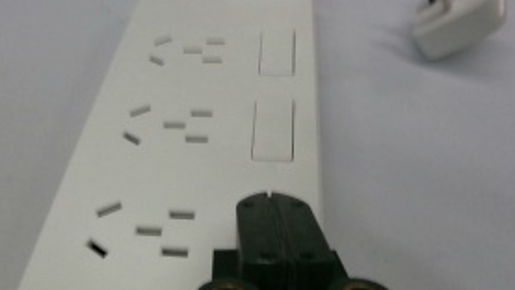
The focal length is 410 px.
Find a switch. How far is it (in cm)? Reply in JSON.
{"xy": [274, 110], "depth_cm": 14.6}
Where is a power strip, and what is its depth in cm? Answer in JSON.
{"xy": [199, 136], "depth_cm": 14.1}
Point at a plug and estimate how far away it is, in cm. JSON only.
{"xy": [462, 13], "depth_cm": 17.2}
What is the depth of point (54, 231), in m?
0.122
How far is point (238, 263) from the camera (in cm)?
8.5
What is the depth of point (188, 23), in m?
0.181
